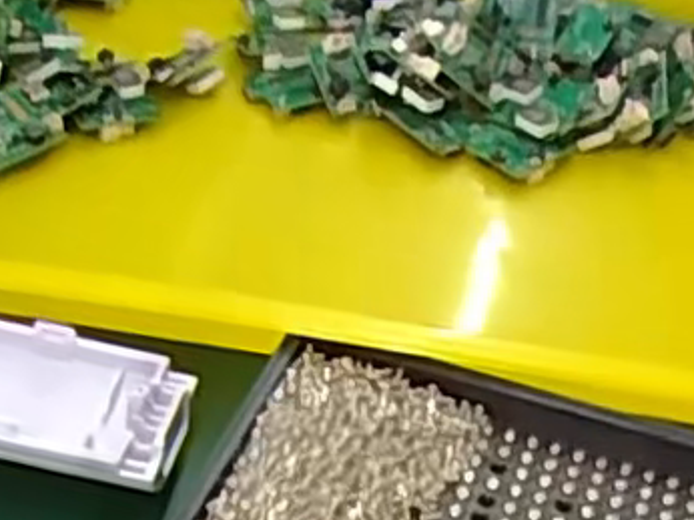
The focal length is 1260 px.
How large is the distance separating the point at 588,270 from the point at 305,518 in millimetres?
171

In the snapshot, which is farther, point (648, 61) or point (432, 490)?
point (648, 61)

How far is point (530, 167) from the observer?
421 millimetres

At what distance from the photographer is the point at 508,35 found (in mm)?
457

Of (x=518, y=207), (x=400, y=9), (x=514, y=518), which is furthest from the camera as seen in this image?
(x=400, y=9)

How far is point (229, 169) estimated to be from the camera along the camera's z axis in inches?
16.85

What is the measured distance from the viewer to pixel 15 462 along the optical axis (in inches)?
11.33

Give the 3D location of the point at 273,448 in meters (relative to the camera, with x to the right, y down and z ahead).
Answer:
(-0.017, 0.044, 0.294)

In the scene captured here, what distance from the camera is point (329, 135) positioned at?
0.434 meters

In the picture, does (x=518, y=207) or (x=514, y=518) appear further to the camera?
(x=518, y=207)

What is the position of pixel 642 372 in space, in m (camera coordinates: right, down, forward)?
(0.075, 0.028, 0.316)

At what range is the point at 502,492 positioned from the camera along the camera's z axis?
298 millimetres

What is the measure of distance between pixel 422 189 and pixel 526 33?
76 millimetres

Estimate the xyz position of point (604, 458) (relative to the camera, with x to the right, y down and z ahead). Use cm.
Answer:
(6.3, 4.9, 30.7)

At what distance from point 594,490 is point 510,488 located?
0.067 feet

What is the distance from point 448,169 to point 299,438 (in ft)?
0.505

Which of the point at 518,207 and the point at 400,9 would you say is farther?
the point at 400,9

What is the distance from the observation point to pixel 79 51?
1.426 ft

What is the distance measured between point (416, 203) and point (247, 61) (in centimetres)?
8.2

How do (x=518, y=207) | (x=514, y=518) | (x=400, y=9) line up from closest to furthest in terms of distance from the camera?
(x=514, y=518) → (x=518, y=207) → (x=400, y=9)

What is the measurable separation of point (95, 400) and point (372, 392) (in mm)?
68

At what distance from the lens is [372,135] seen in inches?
17.02

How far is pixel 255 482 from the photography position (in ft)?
0.939
